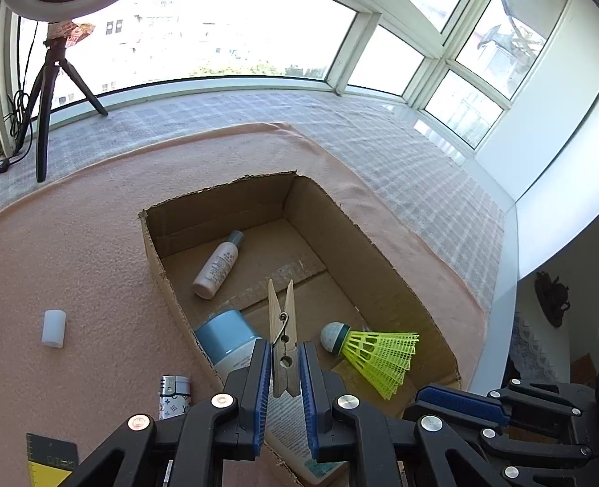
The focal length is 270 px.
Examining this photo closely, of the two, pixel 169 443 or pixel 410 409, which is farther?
pixel 410 409

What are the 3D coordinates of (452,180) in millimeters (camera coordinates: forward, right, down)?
(701, 446, -194)

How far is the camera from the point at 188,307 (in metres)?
0.208

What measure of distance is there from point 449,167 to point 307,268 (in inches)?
30.31

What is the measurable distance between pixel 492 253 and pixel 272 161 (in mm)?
523

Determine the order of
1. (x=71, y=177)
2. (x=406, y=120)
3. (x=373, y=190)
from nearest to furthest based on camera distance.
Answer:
(x=71, y=177) < (x=373, y=190) < (x=406, y=120)

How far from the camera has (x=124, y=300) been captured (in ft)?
0.636

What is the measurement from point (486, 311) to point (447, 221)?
20.7 centimetres

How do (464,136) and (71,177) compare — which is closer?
(71,177)

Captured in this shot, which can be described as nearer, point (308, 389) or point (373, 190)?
point (308, 389)

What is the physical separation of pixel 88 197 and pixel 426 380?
409 millimetres

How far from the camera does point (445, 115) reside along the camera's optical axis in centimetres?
125.7

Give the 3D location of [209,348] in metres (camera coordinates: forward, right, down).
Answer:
(0.173, -0.062, 0.072)

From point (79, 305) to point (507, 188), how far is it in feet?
5.406

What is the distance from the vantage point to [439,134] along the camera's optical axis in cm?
111.4

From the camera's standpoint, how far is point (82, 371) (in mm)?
143

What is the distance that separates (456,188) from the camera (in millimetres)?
680

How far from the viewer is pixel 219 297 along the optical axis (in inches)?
8.77

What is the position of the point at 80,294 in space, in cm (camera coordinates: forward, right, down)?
(17.9, -19.0, 3.8)

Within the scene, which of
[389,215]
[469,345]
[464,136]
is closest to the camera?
[469,345]

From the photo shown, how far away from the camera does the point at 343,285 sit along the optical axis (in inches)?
10.88

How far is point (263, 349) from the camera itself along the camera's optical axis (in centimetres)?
10.8

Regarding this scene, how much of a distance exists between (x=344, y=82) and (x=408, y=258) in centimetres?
70.8
